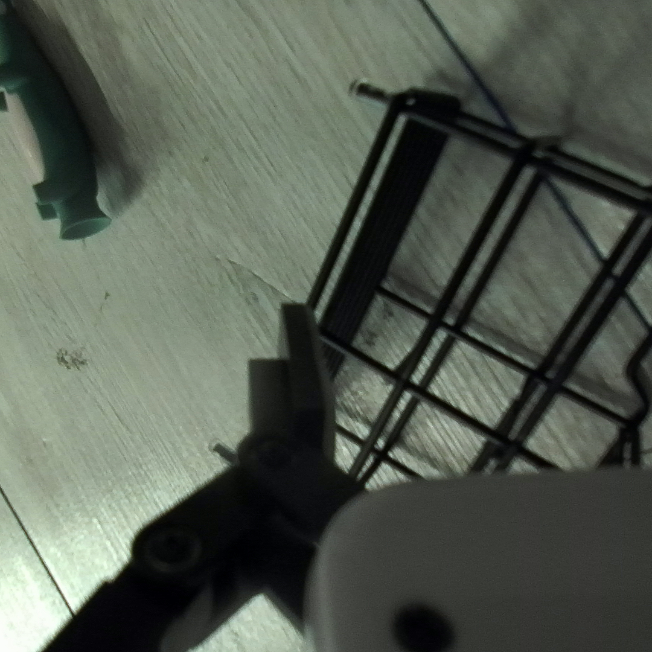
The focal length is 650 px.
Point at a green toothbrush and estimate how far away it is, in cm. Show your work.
Location: (29, 89)
Edges: (14, 127), (73, 104)
Apparent size = √((73 − 14)² + (127 − 104)²) = 63 px
Physical size ≈ 2.4 cm
Distance = focal length × physical size ÷ apparent size = 650 × 2.4 ÷ 63 = 24.8 cm
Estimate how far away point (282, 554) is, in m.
0.112
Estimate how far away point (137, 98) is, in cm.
24.9
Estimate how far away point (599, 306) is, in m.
0.186
